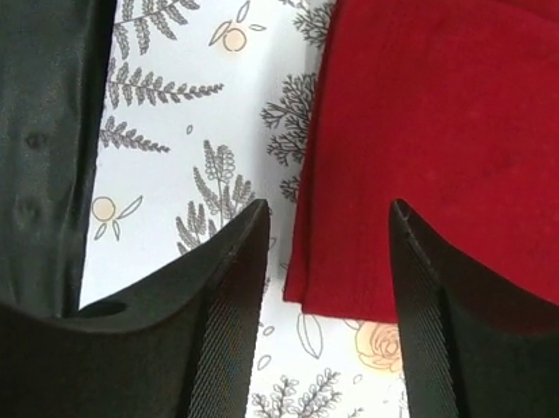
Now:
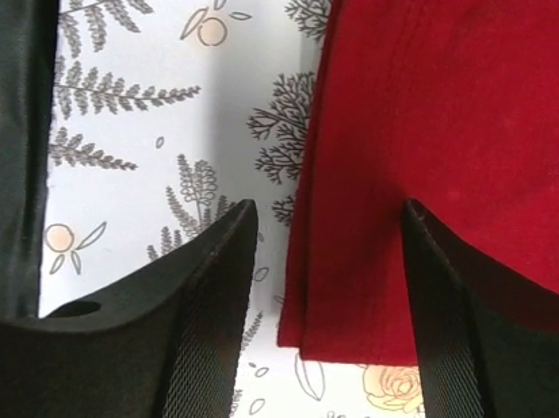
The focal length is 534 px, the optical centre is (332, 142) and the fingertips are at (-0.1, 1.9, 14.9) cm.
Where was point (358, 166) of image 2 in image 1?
[351, 150]
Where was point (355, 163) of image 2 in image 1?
[348, 147]
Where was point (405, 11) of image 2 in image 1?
[388, 23]
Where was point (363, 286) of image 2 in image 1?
[355, 251]
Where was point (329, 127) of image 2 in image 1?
[327, 120]
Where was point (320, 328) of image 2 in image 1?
[319, 287]
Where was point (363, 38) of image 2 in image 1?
[355, 45]
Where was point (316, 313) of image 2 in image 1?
[316, 275]
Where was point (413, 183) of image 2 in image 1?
[397, 165]
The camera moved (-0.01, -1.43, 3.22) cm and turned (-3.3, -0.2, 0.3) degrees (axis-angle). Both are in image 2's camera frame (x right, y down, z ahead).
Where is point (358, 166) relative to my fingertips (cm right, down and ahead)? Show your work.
Same point in image 1: (351, 150)
Lens distortion: small
Corrected for the turn = (351, 150) rotated by (3.3, 0.2, -0.3) degrees = (353, 119)
Parallax in y = 119 - 166 = -47 px
Pixels from centre = 119 - 142 = -23 px
Depth = (focal length × move down - pixels from centre × move ahead) / parallax = (534 × (-1.43) - (-23) × 3.22) / (-47) = (-763.62 - (-74.06)) / (-47) = -689.56 / (-47) = 14.7 cm
Right of the camera = (x - centre x) × depth / focal length = (358 - 332) × 14.7 / 534 = 0.7 cm
Down from the camera = (y - centre y) × depth / focal length = (166 - 142) × 14.7 / 534 = 0.7 cm
Offset = (right, down, depth) - fingertips = (0.7, 0.7, 14.7) - (-0.1, 1.9, 14.9) = (0.8, -1.2, -0.2) cm
If I closed now, would that point be between the fingertips? maybe
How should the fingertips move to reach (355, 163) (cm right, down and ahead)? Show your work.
Same point in image 1: (348, 147)
Lens distortion: small
Corrected for the turn = (348, 147) rotated by (3.3, 0.2, -0.3) degrees = (350, 116)
Parallax in y = 116 - 163 = -47 px
Pixels from centre = 116 - 142 = -26 px
Depth = (focal length × move down - pixels from centre × move ahead) / parallax = (534 × (-1.43) - (-26) × 3.22) / (-47) = (-763.62 - (-83.72)) / (-47) = -679.9 / (-47) = 14.5 cm
Right of the camera = (x - centre x) × depth / focal length = (355 - 332) × 14.5 / 534 = 0.6 cm
Down from the camera = (y - centre y) × depth / focal length = (163 - 142) × 14.5 / 534 = 0.6 cm
Offset = (right, down, depth) - fingertips = (0.6, 0.6, 14.5) - (-0.1, 1.9, 14.9) = (0.7, -1.3, -0.4) cm
If I closed now, would that point be between the fingertips? maybe
